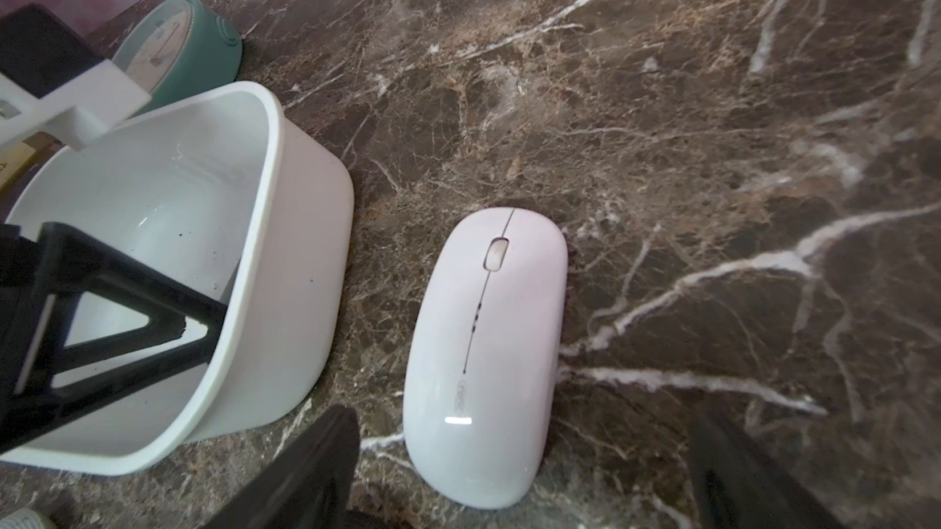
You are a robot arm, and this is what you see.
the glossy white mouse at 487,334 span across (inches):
2.3
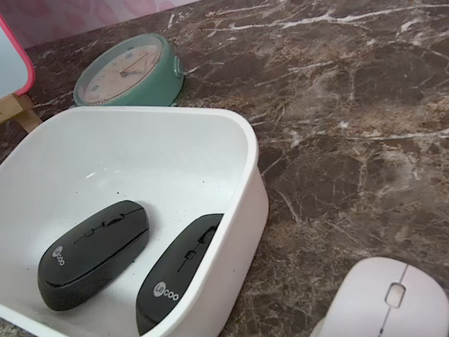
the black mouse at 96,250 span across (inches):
2.0
